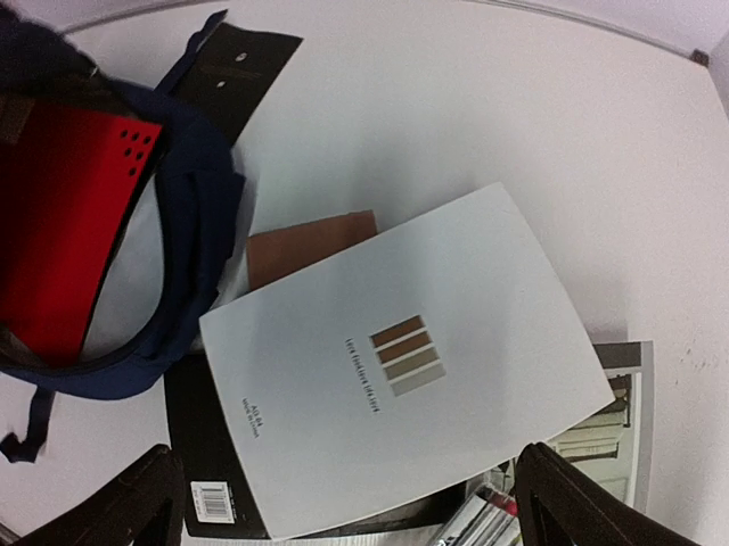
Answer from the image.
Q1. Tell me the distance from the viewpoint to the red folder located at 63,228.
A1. From where the picture was taken, the red folder located at 63,228 is about 288 millimeters away.

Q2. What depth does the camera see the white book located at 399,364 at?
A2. The distance between the camera and the white book located at 399,364 comes out to 217 millimeters.

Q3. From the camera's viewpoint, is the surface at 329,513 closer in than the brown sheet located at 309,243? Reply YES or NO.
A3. YES

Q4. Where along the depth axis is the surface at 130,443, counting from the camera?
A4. From the lens, the surface at 130,443 is about 286 millimeters away.

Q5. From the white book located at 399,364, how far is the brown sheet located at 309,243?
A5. The estimated distance from the brown sheet located at 309,243 to the white book located at 399,364 is 130 millimeters.

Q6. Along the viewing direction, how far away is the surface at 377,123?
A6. In this image, the depth of the surface at 377,123 is roughly 348 millimeters.

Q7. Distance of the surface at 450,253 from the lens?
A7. The distance between the lens and the surface at 450,253 is 233 millimeters.

